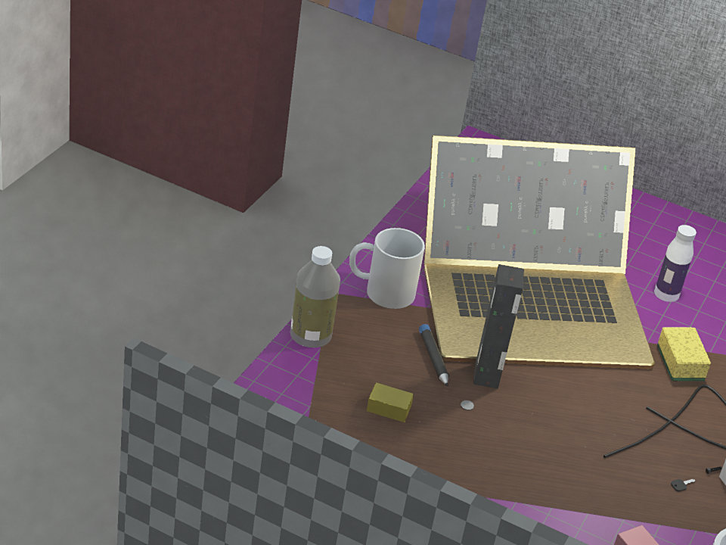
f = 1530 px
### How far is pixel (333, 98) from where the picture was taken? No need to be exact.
around 414 cm

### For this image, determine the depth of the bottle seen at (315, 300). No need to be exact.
around 233 cm

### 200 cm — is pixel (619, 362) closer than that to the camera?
no

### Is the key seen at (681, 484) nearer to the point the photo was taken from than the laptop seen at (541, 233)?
yes

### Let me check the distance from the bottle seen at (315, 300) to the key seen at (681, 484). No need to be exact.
around 61 cm

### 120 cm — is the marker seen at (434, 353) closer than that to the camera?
no

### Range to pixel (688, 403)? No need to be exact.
around 239 cm

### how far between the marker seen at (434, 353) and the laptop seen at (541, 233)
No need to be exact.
around 34 cm

